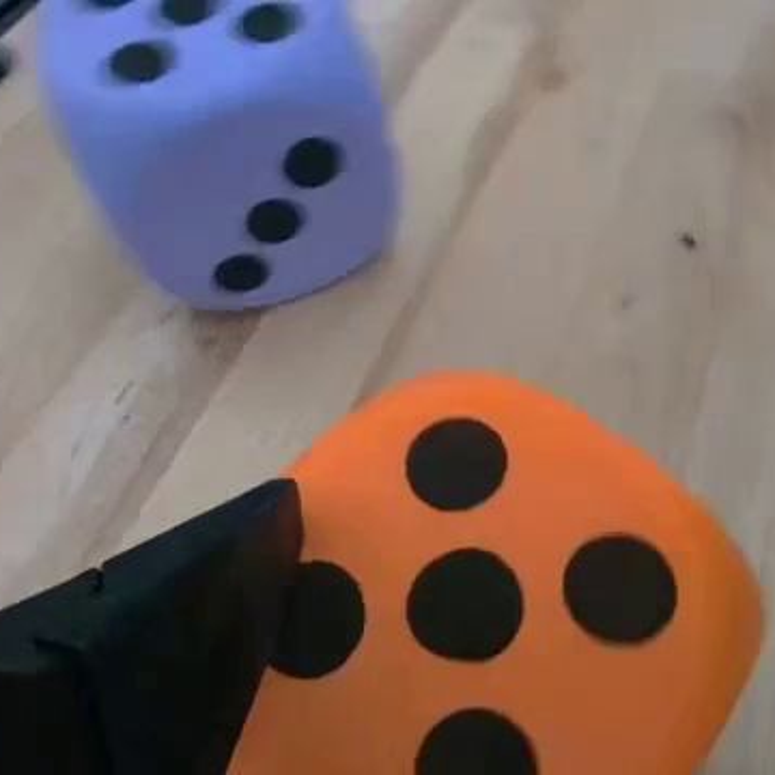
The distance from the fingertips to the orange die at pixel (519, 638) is 1 inch.
